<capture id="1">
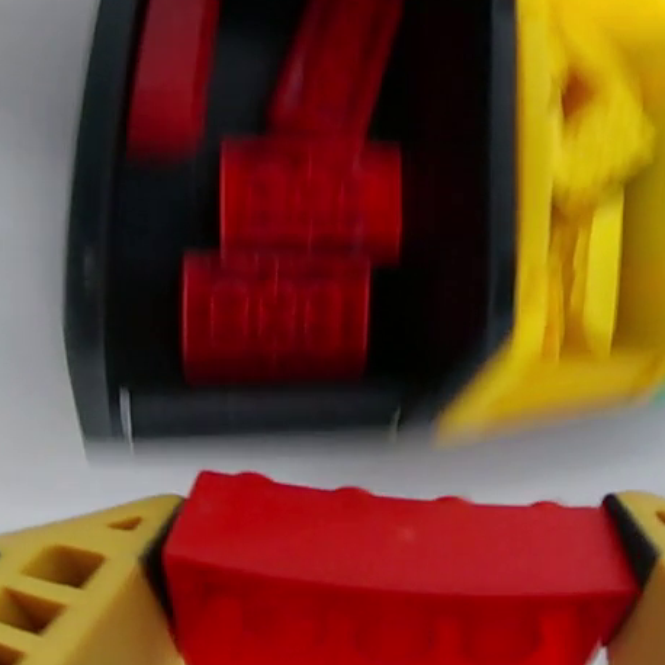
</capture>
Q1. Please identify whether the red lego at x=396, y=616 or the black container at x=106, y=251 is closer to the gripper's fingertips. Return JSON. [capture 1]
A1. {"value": "red lego"}

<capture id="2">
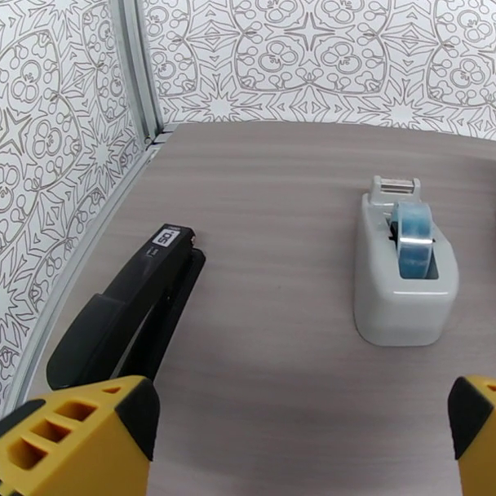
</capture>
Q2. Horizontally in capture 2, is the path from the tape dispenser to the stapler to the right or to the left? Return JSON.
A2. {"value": "left"}

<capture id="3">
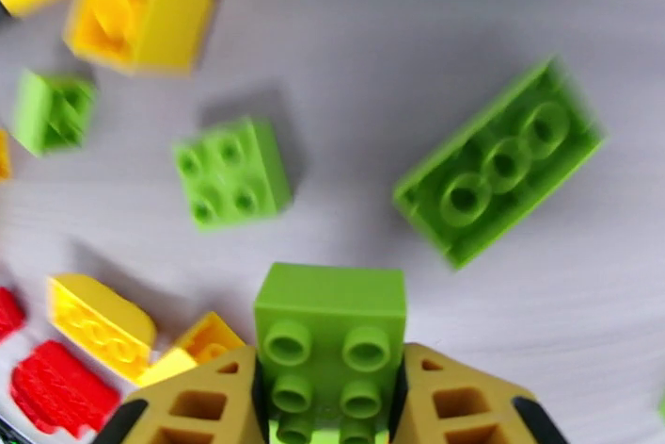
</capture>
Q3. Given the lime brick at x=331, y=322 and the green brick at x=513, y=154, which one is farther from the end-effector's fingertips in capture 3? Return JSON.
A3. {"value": "green brick"}

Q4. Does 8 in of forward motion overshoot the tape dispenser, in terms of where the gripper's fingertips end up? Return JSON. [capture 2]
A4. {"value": true}

